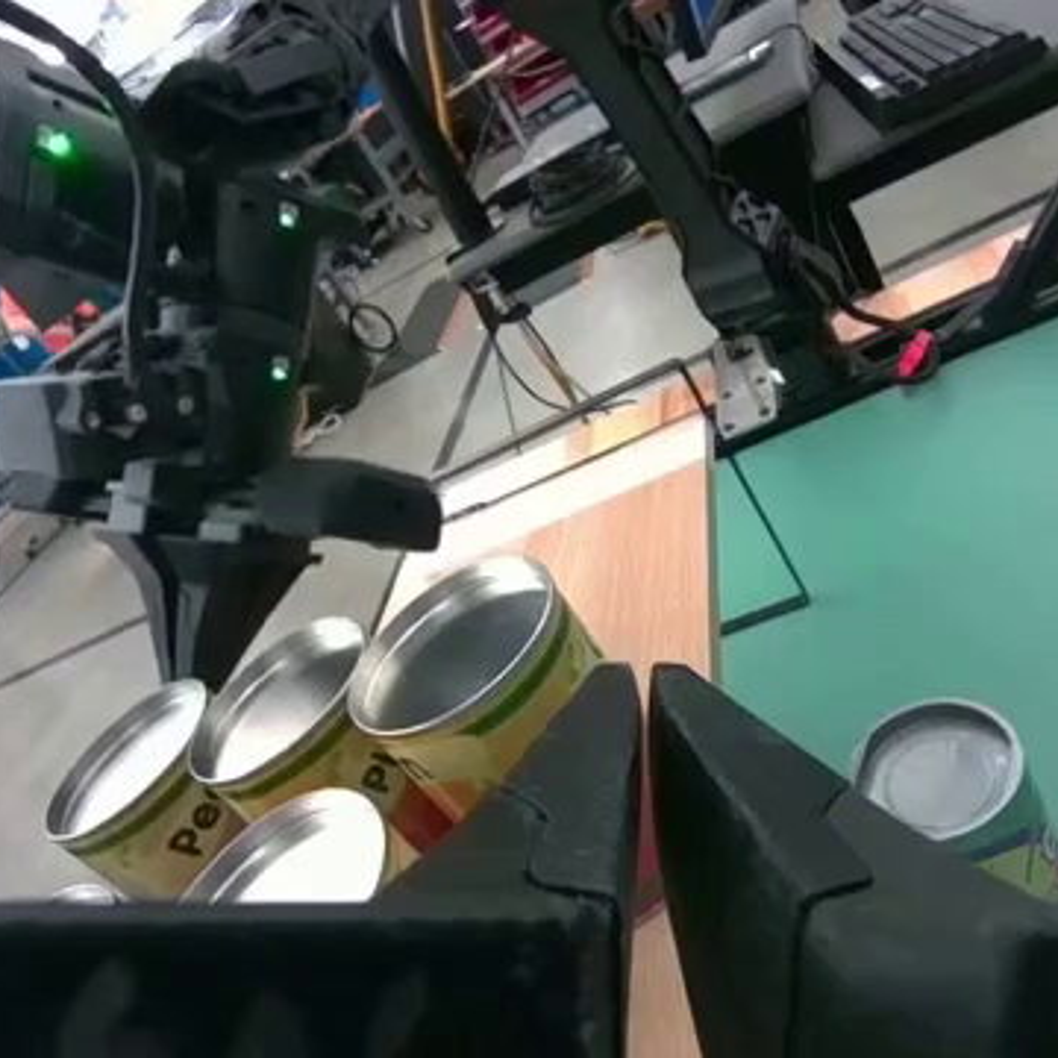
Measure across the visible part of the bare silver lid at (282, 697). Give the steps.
True size ≈ 6.4 cm
Endpoints: (188, 761), (364, 643)
Apparent size = √((364 - 188)² + (761 - 643)²) = 212 px
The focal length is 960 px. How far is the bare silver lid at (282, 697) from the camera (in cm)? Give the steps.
Depth = focal length × true size / apparent size = 960 × 6.4 / 212 = 29.0 cm
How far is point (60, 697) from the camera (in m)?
3.645
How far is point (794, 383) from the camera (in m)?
0.733
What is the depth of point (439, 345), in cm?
446.5
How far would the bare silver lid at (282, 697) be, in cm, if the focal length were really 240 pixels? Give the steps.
Depth = focal length × true size / apparent size = 240 × 6.4 / 212 = 7.2 cm
